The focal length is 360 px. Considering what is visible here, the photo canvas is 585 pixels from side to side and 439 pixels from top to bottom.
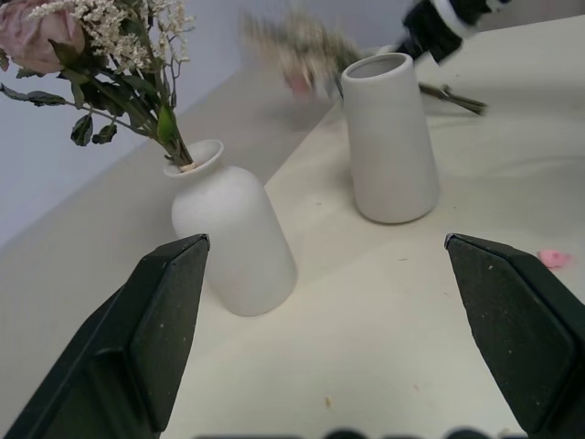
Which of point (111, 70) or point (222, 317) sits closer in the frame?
point (111, 70)

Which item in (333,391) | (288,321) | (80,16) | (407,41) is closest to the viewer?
(80,16)

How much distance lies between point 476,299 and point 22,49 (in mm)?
247

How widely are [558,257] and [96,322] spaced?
306 millimetres

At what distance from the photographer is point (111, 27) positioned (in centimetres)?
20.1

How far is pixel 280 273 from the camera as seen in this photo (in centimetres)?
30.7

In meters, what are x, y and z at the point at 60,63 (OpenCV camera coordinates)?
(-0.134, -0.091, 0.204)

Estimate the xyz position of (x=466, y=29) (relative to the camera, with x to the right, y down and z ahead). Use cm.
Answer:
(16.7, -18.5, 34.4)

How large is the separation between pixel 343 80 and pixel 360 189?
0.10 meters

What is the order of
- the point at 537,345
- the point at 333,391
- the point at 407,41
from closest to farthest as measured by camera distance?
the point at 537,345
the point at 333,391
the point at 407,41

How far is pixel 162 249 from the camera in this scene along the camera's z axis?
8.7 cm

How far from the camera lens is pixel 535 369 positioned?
0.07m

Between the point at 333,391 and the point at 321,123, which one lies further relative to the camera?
the point at 321,123

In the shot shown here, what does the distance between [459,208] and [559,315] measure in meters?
0.30

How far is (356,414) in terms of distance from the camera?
0.22 meters

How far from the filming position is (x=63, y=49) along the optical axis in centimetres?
19.8

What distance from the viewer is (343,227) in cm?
36.6

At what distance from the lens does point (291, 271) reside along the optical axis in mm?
321

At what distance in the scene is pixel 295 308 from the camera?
0.30m

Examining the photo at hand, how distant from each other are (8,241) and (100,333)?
0.67m

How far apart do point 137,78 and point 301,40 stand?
0.826ft

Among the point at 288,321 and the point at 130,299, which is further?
the point at 288,321

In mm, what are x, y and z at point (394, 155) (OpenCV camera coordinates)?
(84, -54, 300)
